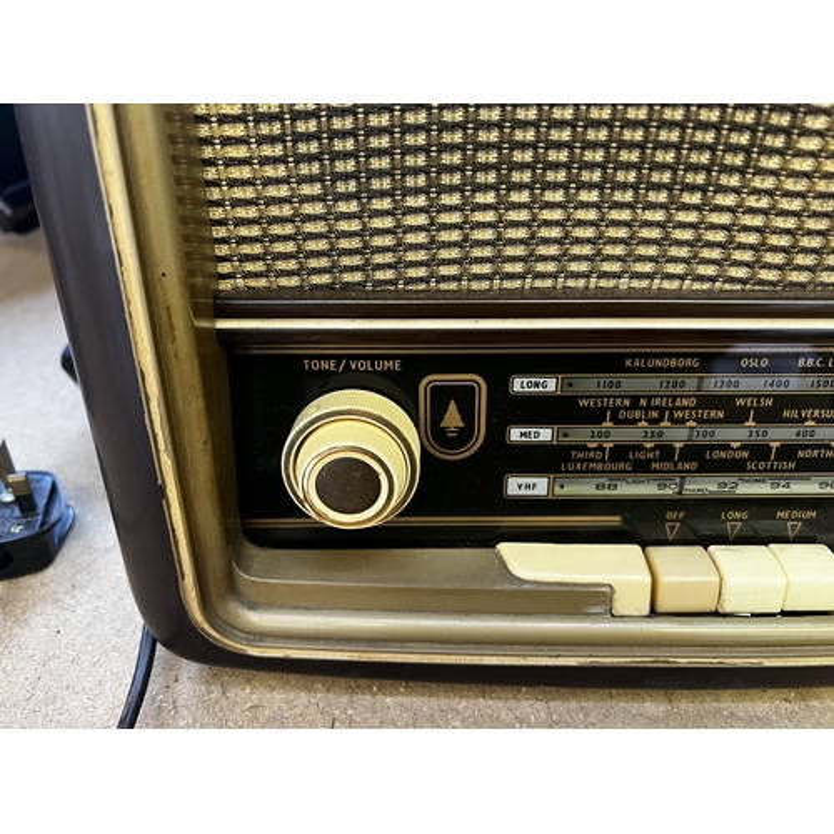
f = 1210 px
[request] To grasp the black power cable, what opening width is needed? Give it in centimetres. Number only.
[reply] 0.6
[request] Longest visible extent of the cream piano-key button seen at (587, 569)? Give it in centimetres. Number only.
[reply] 5.5
[request] Please give distance of the cream piano-key button seen at (587, 569) from the black power cable seen at (139, 679). Give it in centimetres. Number only.
[reply] 16.6
